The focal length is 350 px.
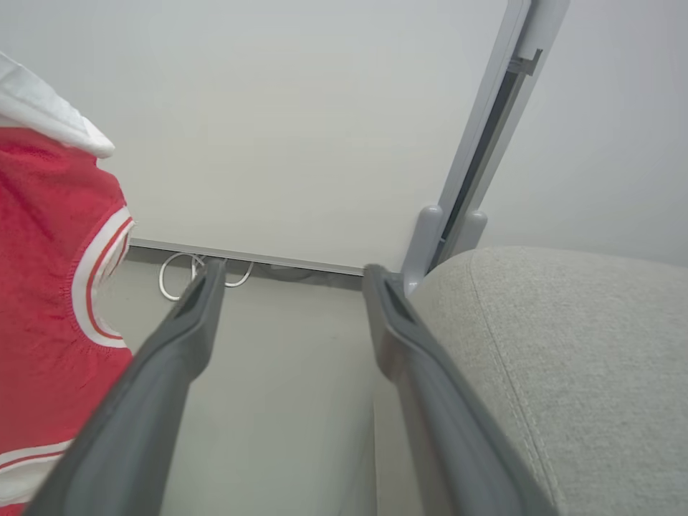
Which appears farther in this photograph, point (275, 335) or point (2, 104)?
point (275, 335)

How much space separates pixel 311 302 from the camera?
0.758 meters

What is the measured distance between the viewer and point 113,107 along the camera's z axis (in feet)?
1.772

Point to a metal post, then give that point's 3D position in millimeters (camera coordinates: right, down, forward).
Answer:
(486,142), at (229, -187, 597)

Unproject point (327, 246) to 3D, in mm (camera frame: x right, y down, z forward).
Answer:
(-35, -23, 716)

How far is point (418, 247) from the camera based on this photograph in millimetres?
712

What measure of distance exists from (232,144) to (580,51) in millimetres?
532

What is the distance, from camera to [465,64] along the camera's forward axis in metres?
0.524

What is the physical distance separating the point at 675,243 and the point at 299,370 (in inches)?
28.91

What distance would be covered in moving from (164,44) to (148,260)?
469 millimetres

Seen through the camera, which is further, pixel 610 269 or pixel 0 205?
pixel 610 269

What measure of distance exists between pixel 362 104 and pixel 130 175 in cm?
44.4

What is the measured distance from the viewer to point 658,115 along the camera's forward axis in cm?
56.4

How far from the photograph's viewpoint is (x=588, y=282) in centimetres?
32.2

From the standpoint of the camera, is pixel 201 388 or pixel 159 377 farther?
pixel 201 388

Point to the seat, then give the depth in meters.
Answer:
(593,357), 0.249 meters

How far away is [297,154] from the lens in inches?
23.57

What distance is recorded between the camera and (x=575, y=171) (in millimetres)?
622

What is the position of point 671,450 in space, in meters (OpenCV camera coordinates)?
(0.171, 0.101, 0.195)
